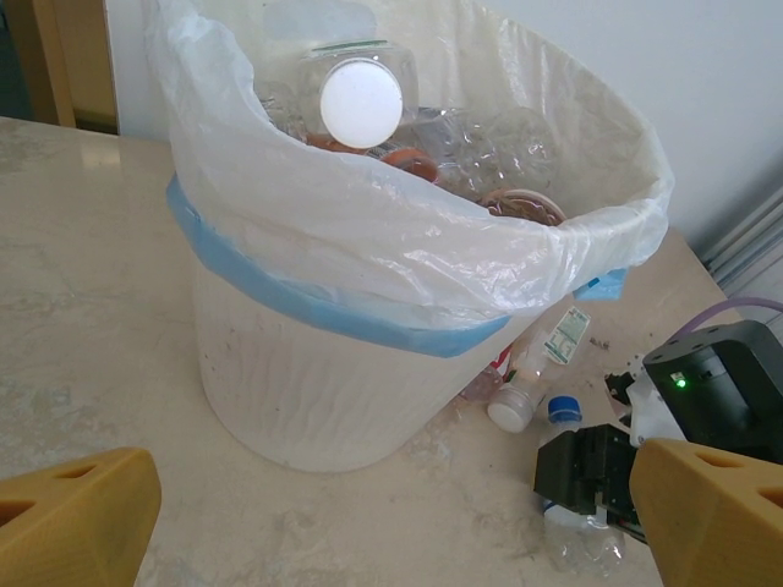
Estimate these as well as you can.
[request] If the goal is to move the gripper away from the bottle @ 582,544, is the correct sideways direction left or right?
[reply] Left.
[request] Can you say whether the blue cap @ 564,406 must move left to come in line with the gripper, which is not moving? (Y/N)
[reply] Y.
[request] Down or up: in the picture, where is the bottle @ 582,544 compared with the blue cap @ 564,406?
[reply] Down.
